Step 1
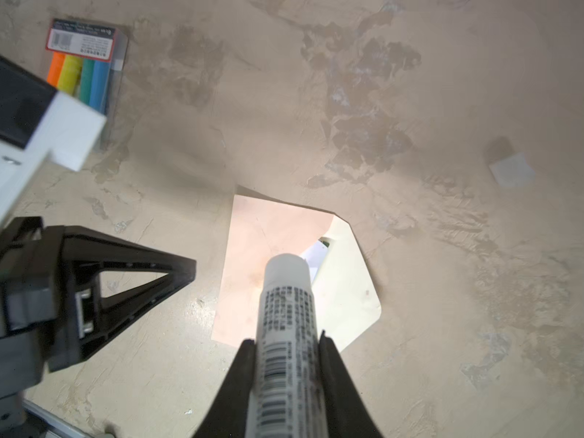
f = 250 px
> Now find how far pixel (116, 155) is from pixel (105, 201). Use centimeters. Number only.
5.5
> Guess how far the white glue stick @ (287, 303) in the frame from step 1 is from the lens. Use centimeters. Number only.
9.2
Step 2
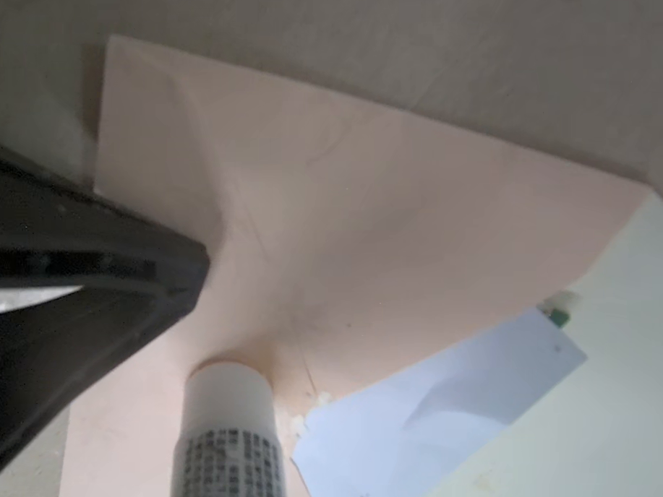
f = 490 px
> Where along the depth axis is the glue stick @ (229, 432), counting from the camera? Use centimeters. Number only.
9.2
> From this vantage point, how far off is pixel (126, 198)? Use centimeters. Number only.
9.6
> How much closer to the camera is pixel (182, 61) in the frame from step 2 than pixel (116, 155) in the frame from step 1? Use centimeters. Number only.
20.9
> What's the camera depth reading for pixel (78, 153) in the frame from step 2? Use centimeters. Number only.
9.2
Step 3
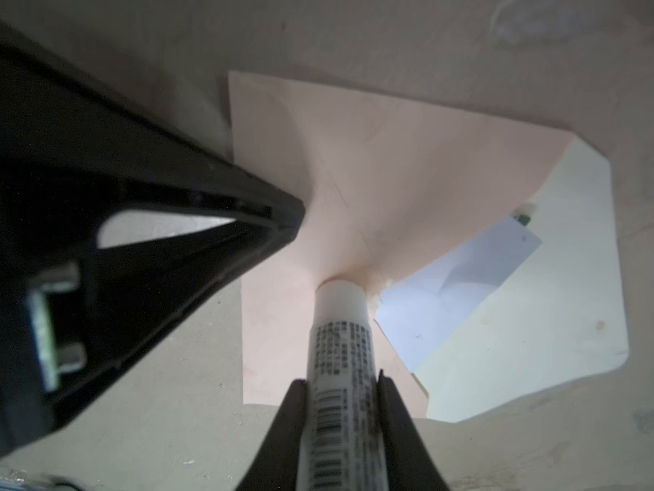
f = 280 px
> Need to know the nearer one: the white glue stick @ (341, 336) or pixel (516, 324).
white glue stick @ (341, 336)
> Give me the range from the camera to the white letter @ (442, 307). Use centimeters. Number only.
12.8
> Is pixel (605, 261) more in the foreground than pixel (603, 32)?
No
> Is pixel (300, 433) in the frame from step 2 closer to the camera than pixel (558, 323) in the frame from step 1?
Yes
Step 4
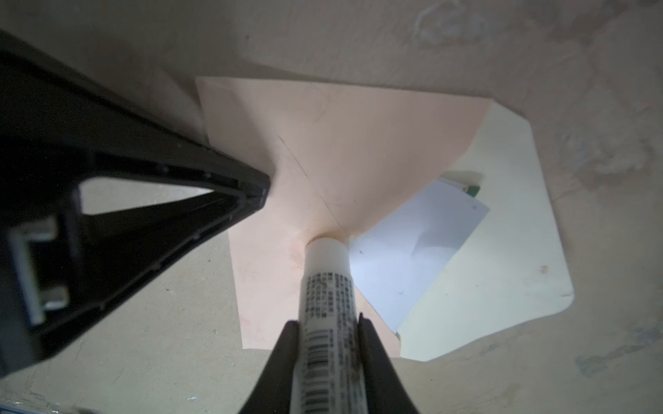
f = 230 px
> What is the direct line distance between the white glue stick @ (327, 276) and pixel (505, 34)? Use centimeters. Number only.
10.7
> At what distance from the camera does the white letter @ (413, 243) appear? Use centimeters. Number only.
12.1
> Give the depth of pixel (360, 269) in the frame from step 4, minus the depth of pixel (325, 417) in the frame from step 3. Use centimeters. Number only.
5.4
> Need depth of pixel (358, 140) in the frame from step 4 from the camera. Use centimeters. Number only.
9.8
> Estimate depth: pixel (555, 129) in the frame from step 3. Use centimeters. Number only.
9.1
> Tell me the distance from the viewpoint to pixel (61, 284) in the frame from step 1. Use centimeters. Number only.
12.4
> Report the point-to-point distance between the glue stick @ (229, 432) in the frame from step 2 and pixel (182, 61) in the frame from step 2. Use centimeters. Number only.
6.7
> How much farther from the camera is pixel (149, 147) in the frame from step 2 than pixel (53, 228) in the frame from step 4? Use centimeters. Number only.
4.0
